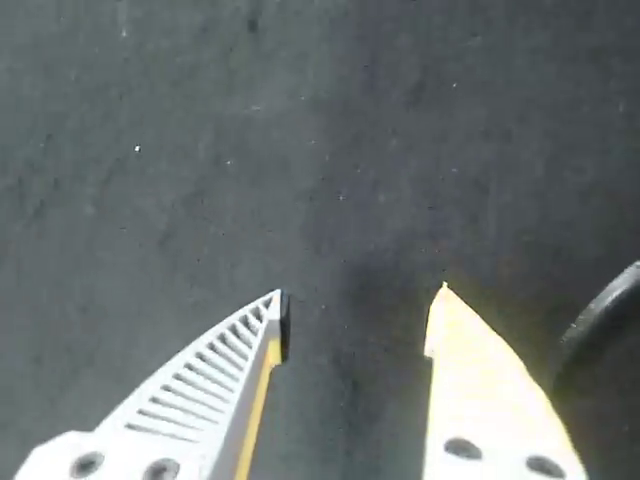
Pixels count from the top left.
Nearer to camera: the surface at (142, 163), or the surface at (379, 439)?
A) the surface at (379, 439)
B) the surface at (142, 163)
A) the surface at (379, 439)
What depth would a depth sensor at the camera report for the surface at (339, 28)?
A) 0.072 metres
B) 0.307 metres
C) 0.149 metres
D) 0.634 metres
C) 0.149 metres
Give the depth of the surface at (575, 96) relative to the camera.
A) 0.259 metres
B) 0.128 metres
B) 0.128 metres
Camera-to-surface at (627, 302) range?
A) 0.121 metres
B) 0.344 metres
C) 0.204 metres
A) 0.121 metres
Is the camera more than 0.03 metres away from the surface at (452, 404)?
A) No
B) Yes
B) Yes
